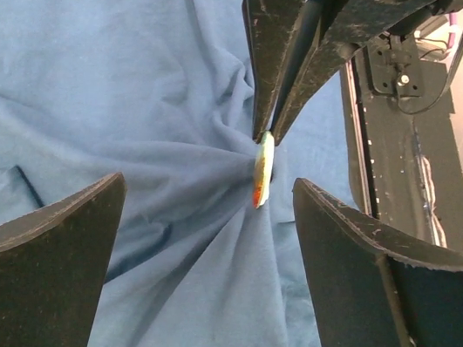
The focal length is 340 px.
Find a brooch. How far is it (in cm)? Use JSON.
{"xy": [263, 168], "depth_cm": 17.4}
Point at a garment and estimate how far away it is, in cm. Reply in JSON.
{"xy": [74, 64], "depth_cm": 31.4}
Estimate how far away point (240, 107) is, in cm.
33.8
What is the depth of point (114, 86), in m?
0.316
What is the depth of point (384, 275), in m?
0.066
